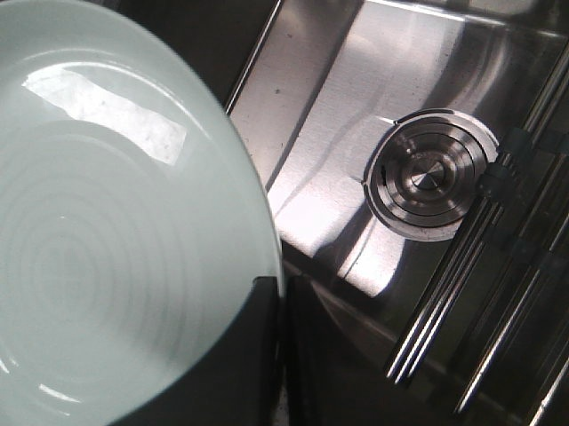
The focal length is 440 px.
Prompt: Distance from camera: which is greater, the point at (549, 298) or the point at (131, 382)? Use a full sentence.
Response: Of the two, the point at (549, 298) and the point at (131, 382), the farther is the point at (549, 298).

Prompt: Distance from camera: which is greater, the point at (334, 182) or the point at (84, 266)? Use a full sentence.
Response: Of the two, the point at (334, 182) and the point at (84, 266), the farther is the point at (334, 182).

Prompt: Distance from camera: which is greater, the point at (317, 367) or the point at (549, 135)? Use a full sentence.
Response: Of the two, the point at (317, 367) and the point at (549, 135), the farther is the point at (549, 135).

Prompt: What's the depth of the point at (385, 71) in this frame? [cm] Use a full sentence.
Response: The picture puts the point at (385, 71) at a depth of 49.6 centimetres.

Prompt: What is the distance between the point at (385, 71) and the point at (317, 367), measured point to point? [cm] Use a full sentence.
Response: A straight line from the point at (385, 71) to the point at (317, 367) would be 46.9 centimetres long.

